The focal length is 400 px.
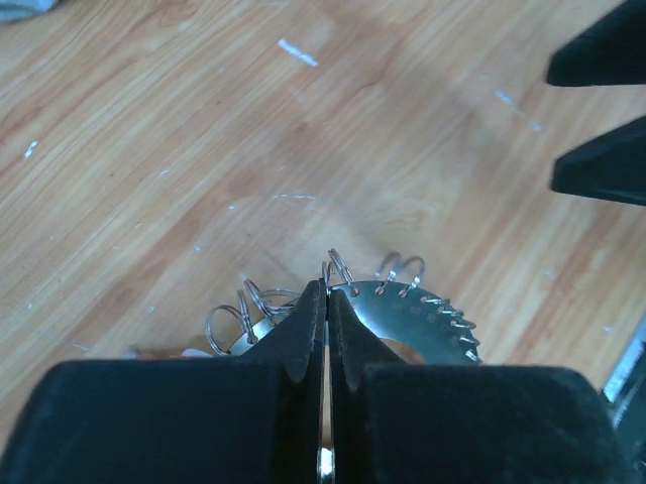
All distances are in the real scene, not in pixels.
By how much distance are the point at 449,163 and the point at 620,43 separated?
116 mm

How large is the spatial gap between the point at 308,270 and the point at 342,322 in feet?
0.408

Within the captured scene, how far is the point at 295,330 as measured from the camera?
97 mm

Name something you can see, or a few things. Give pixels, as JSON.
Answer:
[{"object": "keyring", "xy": [429, 318]}]

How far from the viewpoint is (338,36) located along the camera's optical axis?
248 millimetres

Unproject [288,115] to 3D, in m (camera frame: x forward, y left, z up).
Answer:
(0.235, 0.025, 0.078)

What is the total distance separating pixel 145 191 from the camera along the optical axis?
8.36 inches

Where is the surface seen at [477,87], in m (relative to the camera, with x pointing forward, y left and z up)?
(0.266, -0.101, 0.108)

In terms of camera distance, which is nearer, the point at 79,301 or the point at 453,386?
the point at 453,386

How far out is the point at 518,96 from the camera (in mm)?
273

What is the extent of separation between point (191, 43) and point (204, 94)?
0.103ft

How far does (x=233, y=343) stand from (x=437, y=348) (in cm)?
10.6

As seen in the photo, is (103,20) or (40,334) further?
(103,20)

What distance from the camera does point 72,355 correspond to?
196 millimetres

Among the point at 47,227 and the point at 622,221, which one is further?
the point at 622,221

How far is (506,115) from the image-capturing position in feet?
0.882

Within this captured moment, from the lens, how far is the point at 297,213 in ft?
0.753

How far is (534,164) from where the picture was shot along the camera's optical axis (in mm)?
270
